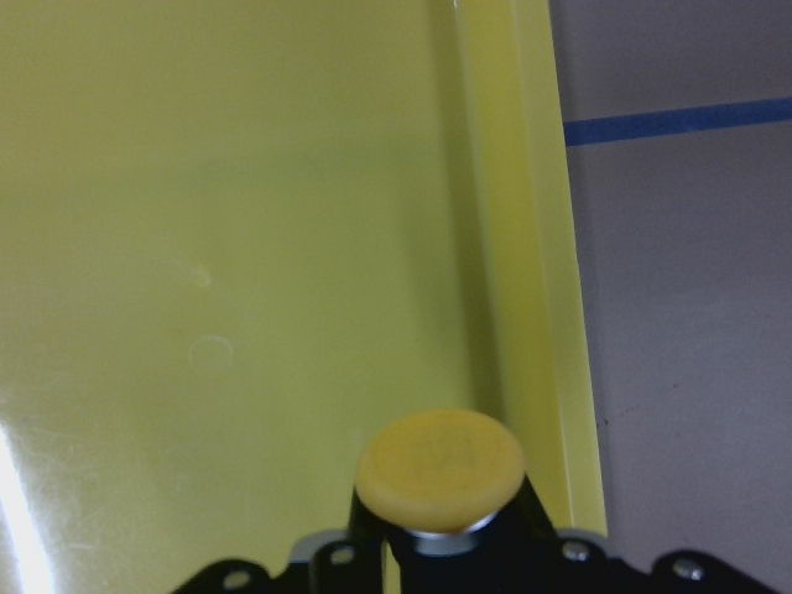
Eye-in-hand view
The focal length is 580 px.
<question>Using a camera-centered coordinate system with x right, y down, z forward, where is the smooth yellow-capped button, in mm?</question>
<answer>(10, 41, 137)</answer>
